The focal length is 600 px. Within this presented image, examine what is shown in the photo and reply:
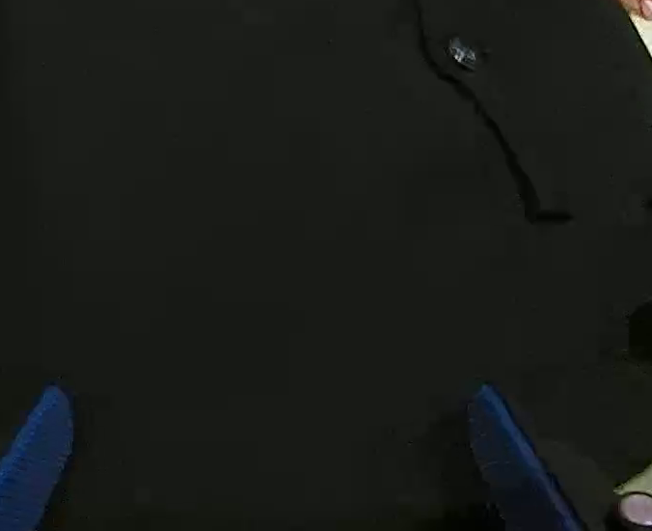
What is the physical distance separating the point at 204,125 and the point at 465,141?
7.6cm

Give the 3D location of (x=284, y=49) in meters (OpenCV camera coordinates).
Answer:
(-0.012, -0.065, 0.170)

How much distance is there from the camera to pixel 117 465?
0.106m

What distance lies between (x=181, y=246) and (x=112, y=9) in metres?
0.087

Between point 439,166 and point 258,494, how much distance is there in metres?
0.100

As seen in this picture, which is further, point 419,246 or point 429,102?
point 429,102

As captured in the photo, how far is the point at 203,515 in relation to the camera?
0.107 meters

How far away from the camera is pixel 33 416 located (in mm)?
93

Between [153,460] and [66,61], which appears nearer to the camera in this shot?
[153,460]

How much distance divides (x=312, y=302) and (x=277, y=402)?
0.080 ft

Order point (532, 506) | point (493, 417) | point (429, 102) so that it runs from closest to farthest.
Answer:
point (532, 506), point (493, 417), point (429, 102)

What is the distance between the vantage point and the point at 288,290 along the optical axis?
0.435 ft

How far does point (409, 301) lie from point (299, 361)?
0.102 ft

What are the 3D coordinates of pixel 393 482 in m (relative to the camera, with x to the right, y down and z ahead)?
(0.015, 0.046, 0.120)

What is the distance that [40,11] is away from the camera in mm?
154

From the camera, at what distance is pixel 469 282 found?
5.76 inches

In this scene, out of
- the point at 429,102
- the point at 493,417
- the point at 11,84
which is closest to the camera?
the point at 493,417

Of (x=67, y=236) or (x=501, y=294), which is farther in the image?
(x=501, y=294)

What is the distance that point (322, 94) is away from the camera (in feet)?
0.543

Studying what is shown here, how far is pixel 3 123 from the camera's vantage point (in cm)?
13.1

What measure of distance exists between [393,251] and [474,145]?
5.0 centimetres

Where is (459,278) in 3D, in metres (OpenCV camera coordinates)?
(0.033, 0.003, 0.146)

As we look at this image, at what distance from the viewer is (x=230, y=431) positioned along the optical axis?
116mm
